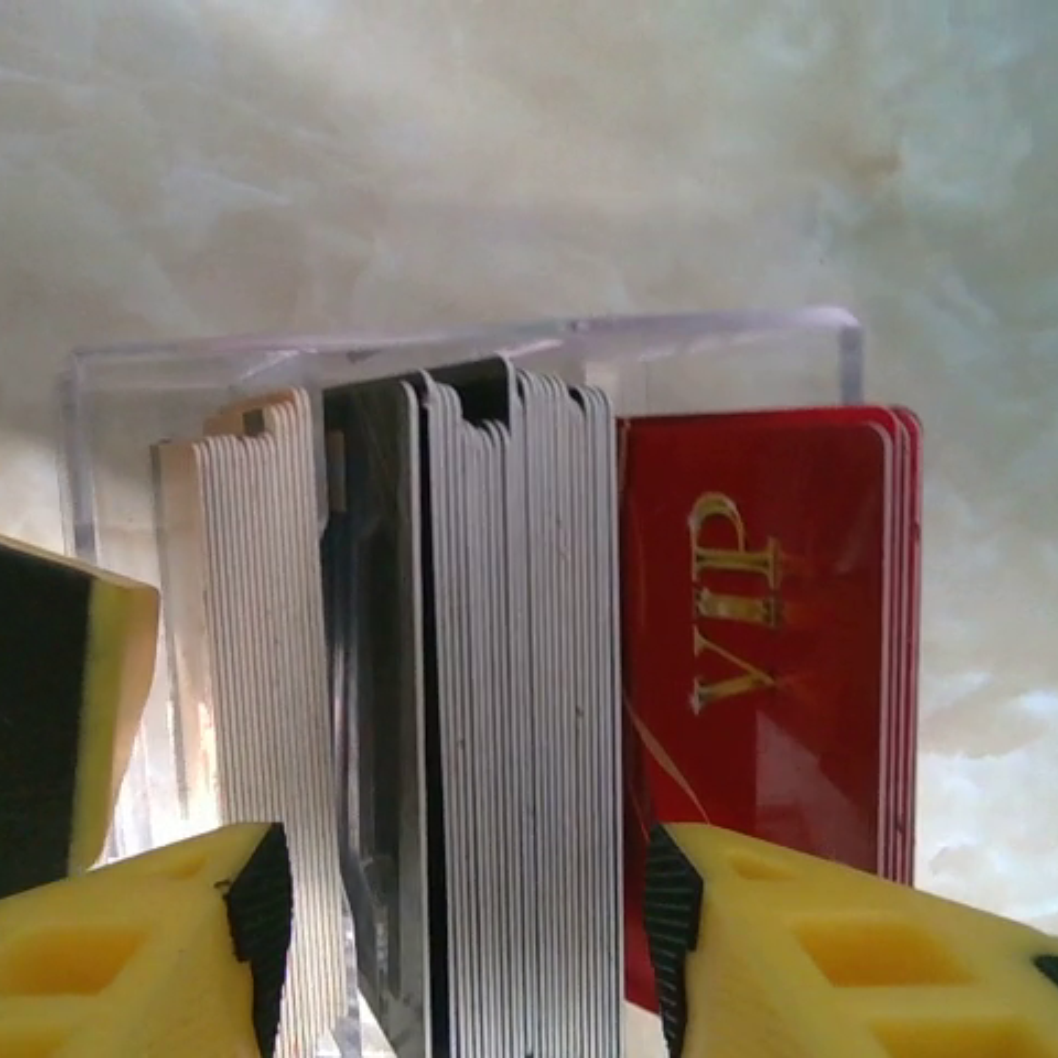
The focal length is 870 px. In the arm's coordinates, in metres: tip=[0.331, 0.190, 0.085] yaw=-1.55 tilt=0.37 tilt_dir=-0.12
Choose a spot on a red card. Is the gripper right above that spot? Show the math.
Red card: pixel (761, 516)
Where the gripper would land: (467, 840)
Offset right in the picture ≈ 0.037 m
Offset up in the picture ≈ 0.036 m
Picture right, in the arm's axes = (cos(yaw), sin(yaw)) = (cos(-1.55), sin(-1.55)) = (0.021, -1.000)
Picture up, in the arm's axes = (-sin(yaw), cos(yaw)) = (1.000, 0.021)
Move = offset right * picture right + offset up * picture up = 0.037 * (0.021, -1.000) + 0.036 * (1.000, 0.021) = (0.037, -0.036) m
New position = tip + move = (0.331, 0.190) + (0.037, -0.036) = (0.368, 0.154) m
Distance to move = sqrt(0.037^2 + (-0.036)^2) = 0.052 m
Lined up (within 0.02 m)? 0.052 >= 0.02, so no
